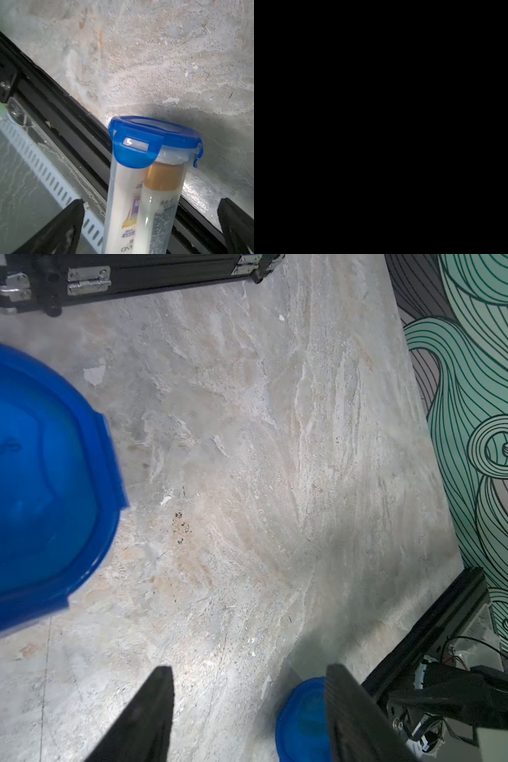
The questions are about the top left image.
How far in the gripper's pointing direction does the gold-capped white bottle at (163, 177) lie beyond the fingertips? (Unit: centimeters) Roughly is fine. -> ~2 cm
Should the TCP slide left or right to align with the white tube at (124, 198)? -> left
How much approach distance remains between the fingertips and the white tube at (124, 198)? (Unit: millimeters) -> ~15 mm
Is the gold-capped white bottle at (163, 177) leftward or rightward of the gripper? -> right
